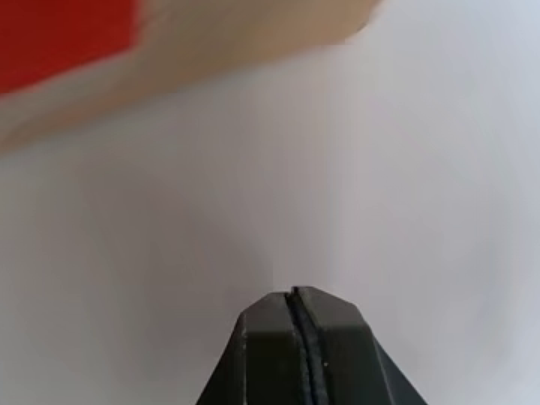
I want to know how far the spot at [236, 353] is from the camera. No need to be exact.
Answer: 3 in
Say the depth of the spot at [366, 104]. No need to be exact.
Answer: 4 in
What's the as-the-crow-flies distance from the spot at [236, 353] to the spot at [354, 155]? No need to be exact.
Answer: 2 in
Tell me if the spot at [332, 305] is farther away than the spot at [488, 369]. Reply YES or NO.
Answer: NO
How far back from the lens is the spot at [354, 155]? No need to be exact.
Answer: 4 in
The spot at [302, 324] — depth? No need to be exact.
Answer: 3 in
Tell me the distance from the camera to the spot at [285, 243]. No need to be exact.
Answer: 4 in
